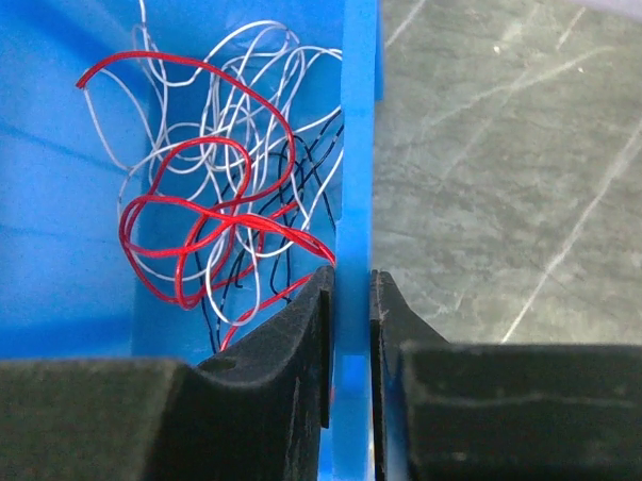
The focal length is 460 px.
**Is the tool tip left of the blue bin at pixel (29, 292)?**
No.

